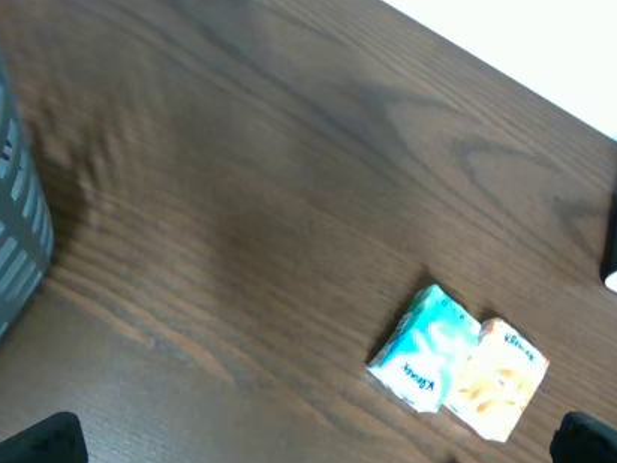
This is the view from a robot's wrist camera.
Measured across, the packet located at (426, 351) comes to 47 millimetres.
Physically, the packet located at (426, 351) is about 77 millimetres in length.
